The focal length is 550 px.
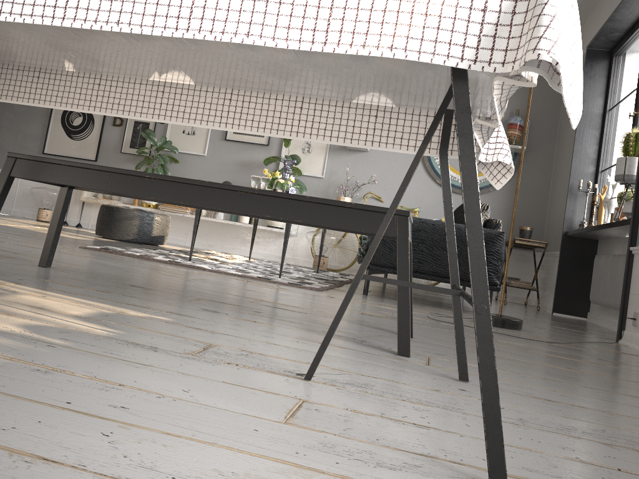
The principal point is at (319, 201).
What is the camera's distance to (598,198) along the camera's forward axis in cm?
513

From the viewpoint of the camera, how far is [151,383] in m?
1.02

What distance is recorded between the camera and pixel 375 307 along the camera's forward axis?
3.08 meters

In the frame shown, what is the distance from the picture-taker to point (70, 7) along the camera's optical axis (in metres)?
0.96

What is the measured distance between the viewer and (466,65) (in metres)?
0.83

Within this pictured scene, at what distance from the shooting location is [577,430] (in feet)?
3.88

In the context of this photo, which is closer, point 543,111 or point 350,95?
point 350,95

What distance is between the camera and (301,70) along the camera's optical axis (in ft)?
4.71

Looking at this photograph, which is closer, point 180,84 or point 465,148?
point 465,148

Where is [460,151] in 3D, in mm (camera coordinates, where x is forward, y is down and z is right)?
(855, -78, 219)

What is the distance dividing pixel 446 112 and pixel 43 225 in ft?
18.9

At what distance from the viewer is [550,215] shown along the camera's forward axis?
6.06 meters

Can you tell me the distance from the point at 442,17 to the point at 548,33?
16 cm

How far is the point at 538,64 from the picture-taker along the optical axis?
0.81m

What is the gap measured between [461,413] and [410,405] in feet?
0.36

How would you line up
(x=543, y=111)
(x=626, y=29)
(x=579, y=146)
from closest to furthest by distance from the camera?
(x=626, y=29) → (x=579, y=146) → (x=543, y=111)

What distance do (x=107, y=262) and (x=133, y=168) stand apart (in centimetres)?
428

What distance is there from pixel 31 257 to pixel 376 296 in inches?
86.4

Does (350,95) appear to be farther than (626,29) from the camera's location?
No

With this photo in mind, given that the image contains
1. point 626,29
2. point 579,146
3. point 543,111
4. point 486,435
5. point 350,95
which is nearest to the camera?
point 486,435

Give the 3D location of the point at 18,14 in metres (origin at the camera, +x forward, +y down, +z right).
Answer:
(0.98, -0.33, -0.53)

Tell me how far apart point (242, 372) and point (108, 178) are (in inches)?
43.4

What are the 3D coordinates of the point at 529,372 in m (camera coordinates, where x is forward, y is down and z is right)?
(1.80, 0.56, 0.68)
